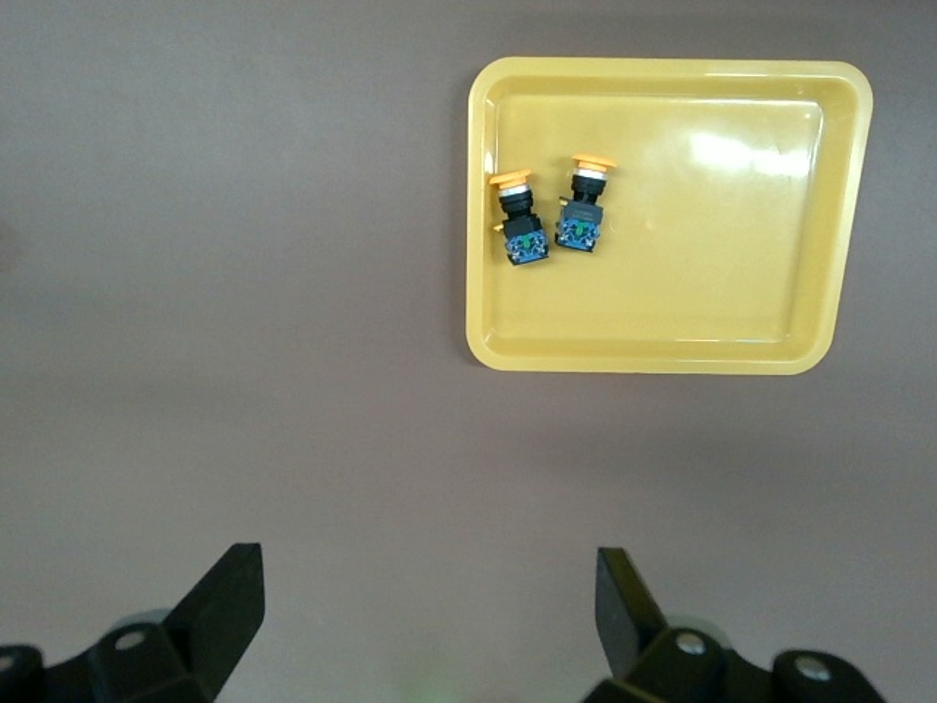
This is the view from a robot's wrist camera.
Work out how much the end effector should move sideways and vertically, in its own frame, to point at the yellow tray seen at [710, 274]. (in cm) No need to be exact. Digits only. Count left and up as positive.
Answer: [-24, 9]
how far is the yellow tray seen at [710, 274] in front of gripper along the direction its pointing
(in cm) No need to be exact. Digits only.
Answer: 37
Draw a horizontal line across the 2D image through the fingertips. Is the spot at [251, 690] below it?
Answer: yes
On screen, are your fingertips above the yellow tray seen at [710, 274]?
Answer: no
